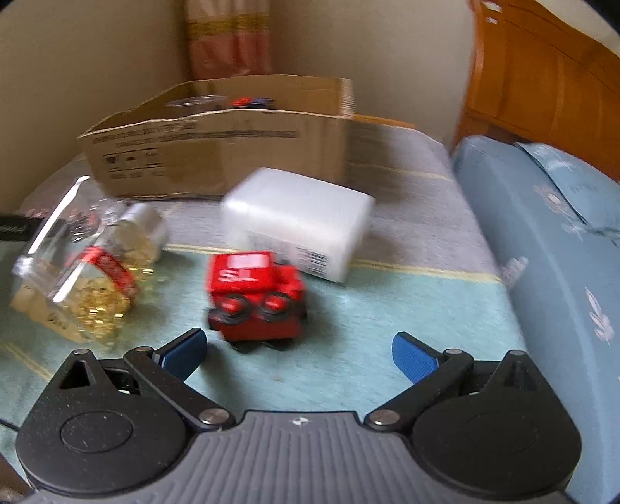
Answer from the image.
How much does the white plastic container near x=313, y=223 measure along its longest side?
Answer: 90 mm
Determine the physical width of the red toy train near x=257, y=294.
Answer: 47 mm
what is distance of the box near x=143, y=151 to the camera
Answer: 212 mm
